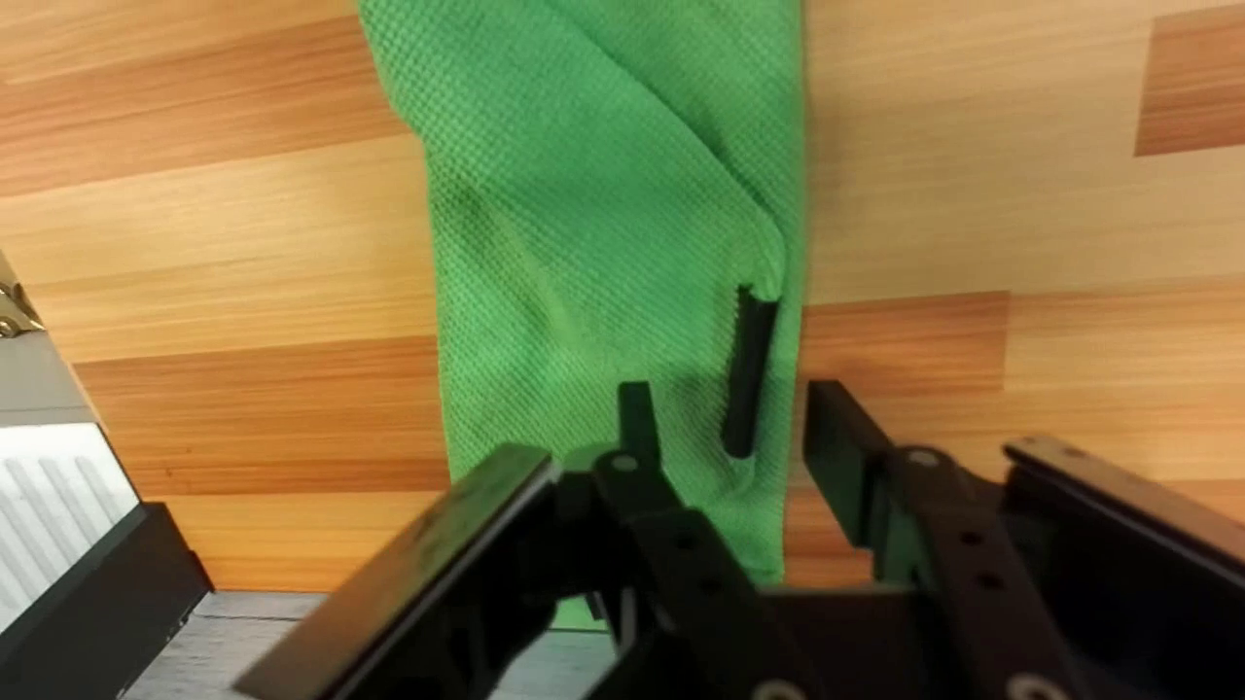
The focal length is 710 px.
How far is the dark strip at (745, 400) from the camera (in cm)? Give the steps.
Actual span ≈ 4.6 cm
Edges: (738, 458), (758, 298)
Span in pixels = √((758 - 738)² + (458 - 298)²) = 161 px
Depth = focal length · actual span / span in pixels = 710 · 4.6 / 161 = 20.3 cm
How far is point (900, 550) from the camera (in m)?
0.11
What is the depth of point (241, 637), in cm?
29.0
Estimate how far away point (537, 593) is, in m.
0.12
